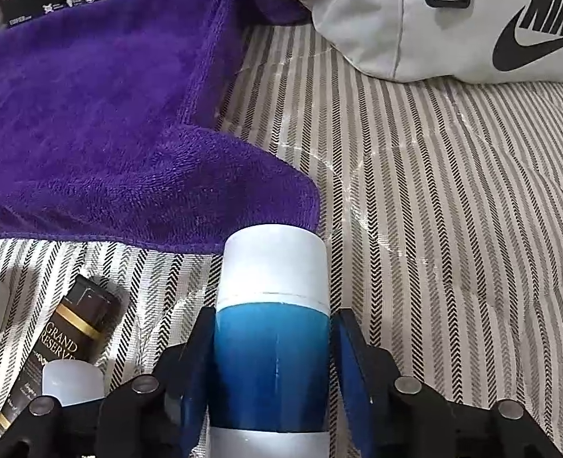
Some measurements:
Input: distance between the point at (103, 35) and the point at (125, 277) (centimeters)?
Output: 22.7
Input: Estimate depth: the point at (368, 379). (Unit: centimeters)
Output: 8.0
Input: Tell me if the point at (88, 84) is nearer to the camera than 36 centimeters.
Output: Yes
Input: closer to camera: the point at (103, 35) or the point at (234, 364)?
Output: point at (234, 364)
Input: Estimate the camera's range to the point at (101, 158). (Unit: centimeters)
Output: 16.4
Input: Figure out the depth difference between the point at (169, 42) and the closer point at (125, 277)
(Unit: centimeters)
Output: 9.0
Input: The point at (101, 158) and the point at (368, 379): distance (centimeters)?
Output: 16.1
